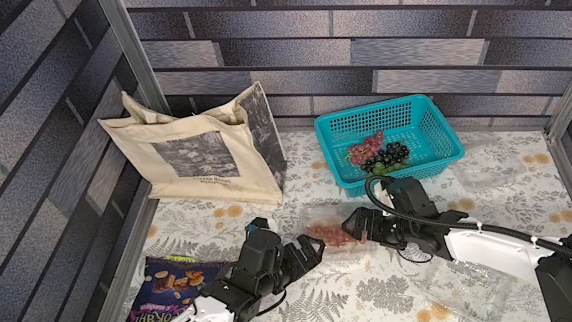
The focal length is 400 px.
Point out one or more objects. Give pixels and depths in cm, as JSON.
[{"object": "black grape bunch", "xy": [393, 152], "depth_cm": 113.3}, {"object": "beige canvas tote bag", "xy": [235, 151], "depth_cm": 94.9}]
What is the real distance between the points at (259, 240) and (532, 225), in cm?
72.0
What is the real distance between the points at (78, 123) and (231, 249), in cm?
42.9
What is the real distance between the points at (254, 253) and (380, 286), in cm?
37.4
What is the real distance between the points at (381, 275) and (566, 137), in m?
0.755
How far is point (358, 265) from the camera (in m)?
0.958
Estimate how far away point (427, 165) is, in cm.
103.3
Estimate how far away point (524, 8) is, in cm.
98.2
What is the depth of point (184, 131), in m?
0.878
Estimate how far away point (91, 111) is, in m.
0.887
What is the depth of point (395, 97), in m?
1.180
